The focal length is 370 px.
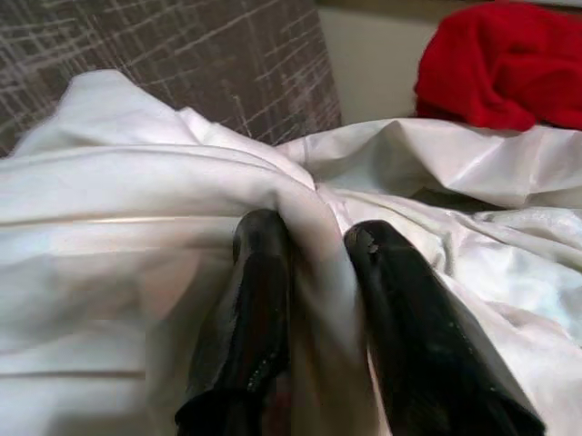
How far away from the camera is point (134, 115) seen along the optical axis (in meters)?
0.113

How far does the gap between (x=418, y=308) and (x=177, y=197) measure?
64 mm

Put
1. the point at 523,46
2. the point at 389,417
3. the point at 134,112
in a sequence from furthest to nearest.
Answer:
the point at 523,46 > the point at 134,112 > the point at 389,417

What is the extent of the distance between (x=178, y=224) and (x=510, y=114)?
223 millimetres

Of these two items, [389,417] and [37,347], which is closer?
[389,417]

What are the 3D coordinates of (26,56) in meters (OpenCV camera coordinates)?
(-0.151, -0.089, 0.208)

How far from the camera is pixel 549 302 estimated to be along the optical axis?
198 mm

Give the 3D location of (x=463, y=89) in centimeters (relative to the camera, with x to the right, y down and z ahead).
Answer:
(10.3, -7.5, 22.0)

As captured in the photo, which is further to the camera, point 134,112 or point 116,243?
point 134,112

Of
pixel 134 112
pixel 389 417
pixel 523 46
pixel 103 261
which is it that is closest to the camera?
pixel 389 417

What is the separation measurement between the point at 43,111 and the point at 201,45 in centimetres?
12.7

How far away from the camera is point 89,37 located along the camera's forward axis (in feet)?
0.760

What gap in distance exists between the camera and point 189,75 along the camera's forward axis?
286 mm

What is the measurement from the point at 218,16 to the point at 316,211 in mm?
270

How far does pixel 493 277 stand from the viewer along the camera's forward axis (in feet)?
0.678

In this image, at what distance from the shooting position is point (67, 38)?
223 mm

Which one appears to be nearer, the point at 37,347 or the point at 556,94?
the point at 37,347

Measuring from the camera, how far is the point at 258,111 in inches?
13.37

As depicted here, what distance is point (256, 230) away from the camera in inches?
3.19

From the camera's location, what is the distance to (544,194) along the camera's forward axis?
0.226 metres

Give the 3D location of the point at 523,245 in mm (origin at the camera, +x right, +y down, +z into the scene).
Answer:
(139, 19, 220)

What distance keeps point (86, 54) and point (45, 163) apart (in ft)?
0.576

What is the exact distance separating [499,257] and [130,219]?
203 mm
